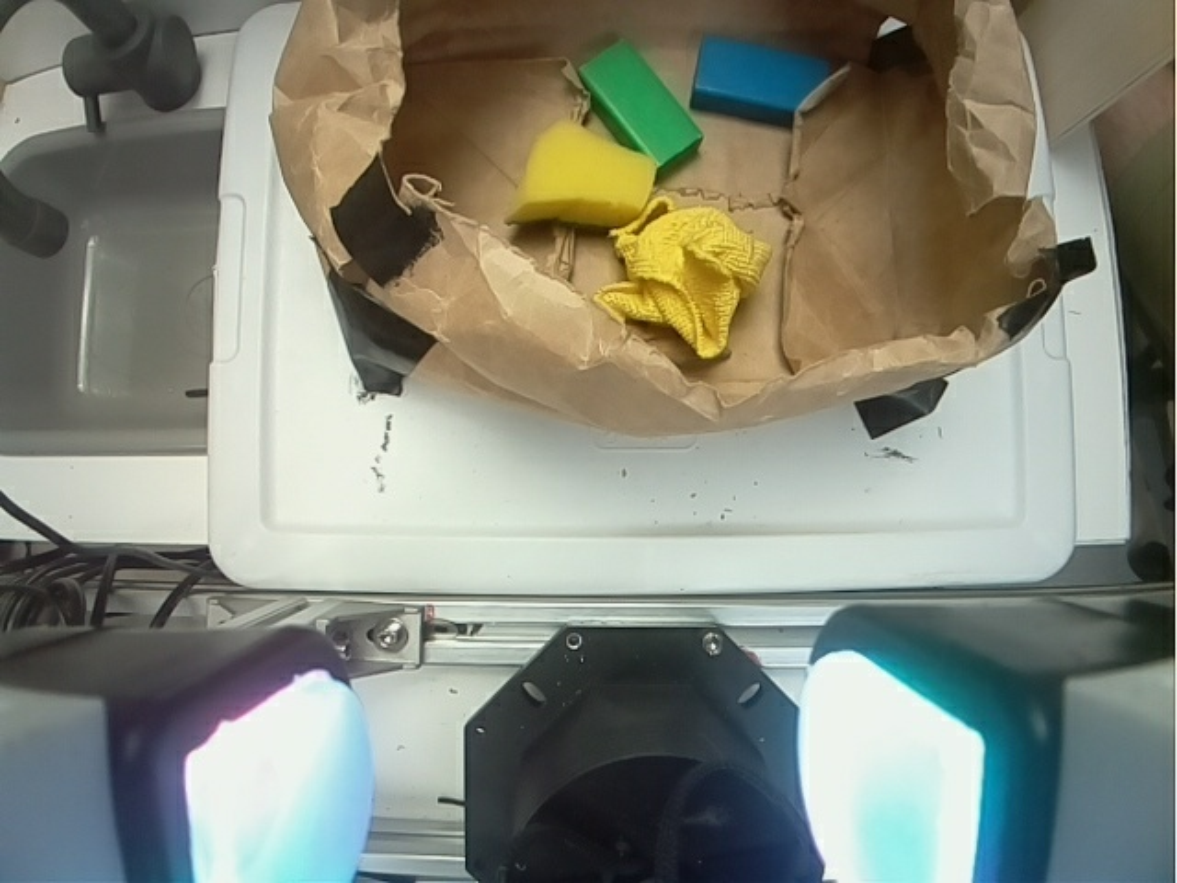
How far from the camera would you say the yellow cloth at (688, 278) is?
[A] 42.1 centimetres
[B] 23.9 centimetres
[B]
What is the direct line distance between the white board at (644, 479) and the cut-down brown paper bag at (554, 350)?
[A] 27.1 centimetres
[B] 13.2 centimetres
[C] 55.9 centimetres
[B]
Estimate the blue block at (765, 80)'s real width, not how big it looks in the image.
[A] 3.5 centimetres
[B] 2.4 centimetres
[A]
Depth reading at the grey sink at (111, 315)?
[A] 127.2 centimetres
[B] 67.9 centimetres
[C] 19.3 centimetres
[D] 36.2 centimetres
[D]
